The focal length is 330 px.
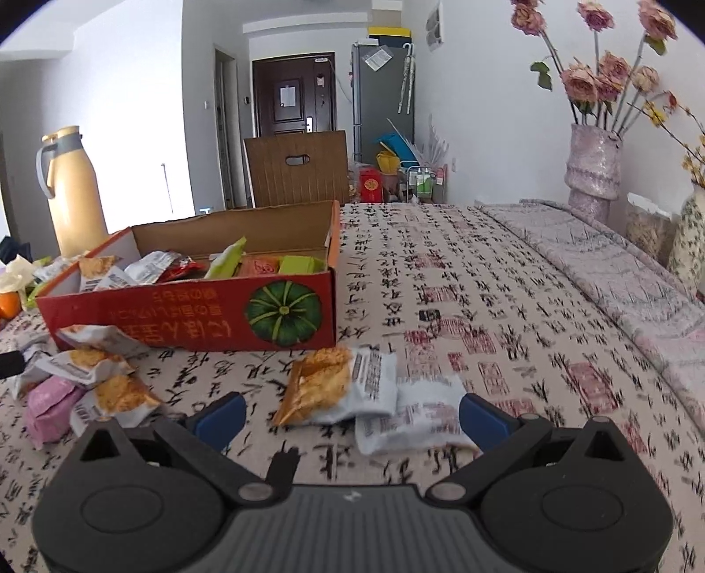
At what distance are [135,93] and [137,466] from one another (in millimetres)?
3270

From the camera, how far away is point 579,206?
551 mm

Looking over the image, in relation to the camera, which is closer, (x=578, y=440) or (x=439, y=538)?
(x=439, y=538)

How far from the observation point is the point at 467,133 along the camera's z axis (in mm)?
1485

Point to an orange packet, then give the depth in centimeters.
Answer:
(335, 384), 19.4 centimeters

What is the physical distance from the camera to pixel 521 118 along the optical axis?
942mm

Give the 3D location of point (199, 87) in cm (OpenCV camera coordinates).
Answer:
(-145.5, -218.4, 226.8)

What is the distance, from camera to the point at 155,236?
1.384 ft

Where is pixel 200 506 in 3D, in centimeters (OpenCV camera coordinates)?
(-2.8, 3.4, 4.8)

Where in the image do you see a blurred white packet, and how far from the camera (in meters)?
(414,419), 0.180 meters

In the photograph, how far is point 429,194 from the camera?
1.903 meters

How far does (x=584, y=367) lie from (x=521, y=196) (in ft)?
3.497

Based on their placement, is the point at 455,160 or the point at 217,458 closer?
the point at 217,458

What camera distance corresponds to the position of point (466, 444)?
0.591ft

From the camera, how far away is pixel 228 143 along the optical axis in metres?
3.372

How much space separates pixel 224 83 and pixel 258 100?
87.6 centimetres

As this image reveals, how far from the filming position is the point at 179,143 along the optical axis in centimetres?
220.3

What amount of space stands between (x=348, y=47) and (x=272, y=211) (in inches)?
185.01

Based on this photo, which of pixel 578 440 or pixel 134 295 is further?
pixel 134 295
